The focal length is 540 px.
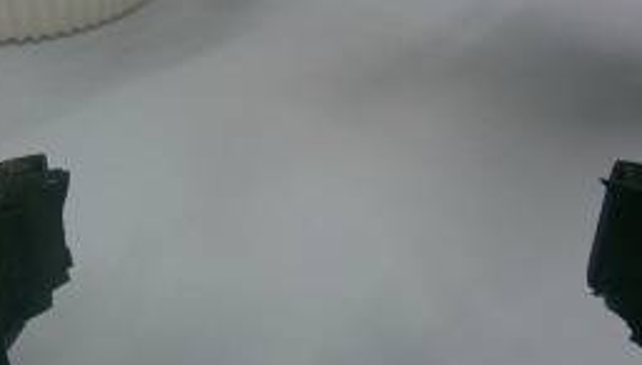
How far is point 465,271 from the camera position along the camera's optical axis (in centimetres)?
20.3

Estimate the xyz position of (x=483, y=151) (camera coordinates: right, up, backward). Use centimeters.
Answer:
(7.4, 1.5, -25.8)

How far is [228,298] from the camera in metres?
0.172

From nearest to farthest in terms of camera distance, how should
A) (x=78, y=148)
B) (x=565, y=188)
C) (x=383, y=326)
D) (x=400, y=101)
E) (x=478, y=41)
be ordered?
(x=383, y=326), (x=78, y=148), (x=565, y=188), (x=400, y=101), (x=478, y=41)

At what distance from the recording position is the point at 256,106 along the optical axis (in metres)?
0.246

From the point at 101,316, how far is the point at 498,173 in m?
0.175

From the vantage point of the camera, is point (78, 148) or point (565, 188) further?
point (565, 188)

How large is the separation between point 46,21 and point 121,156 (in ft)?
0.288

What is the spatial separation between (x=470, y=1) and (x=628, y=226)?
12.86 inches

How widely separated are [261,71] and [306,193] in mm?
83

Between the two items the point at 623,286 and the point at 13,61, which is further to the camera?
the point at 13,61

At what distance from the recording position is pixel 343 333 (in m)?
0.173

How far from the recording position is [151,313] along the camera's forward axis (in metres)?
0.162

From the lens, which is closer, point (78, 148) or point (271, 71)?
point (78, 148)

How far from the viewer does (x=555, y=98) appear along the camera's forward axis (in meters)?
0.307

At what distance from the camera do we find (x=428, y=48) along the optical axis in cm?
31.8

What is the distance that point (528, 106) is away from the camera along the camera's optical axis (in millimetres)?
295

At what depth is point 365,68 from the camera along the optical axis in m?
0.288

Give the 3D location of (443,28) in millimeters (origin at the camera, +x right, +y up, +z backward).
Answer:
(75, 96, -341)

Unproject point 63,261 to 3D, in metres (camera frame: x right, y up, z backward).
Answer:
(-0.042, -0.013, -0.085)

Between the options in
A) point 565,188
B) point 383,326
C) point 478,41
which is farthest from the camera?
point 478,41

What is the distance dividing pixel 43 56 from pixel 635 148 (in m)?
0.293

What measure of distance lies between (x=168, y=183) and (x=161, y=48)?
3.69 inches
